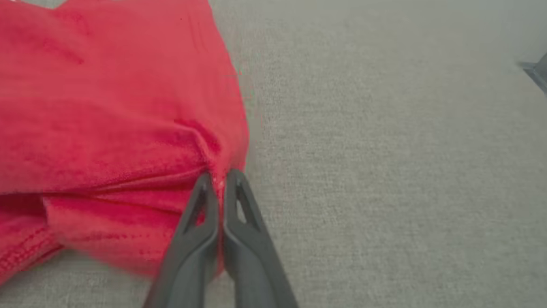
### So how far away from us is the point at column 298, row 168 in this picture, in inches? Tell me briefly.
About 6.8 inches.

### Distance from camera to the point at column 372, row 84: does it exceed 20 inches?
no

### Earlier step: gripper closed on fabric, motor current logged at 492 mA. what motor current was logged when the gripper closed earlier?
492 mA

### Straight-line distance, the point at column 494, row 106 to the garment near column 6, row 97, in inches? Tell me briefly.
Around 10.5 inches.

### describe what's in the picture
A dark two-fingered gripper is at the edge of a bunched red cloth lying on a plain greyish surface, with a small dark object at the right edge.

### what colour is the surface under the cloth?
It's a plain grey or grey-beige.

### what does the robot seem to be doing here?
It looks to be pinching the edge of a piece of fabric, probably to fold or move it.

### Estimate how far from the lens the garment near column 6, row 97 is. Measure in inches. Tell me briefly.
4.5 inches, roughly.

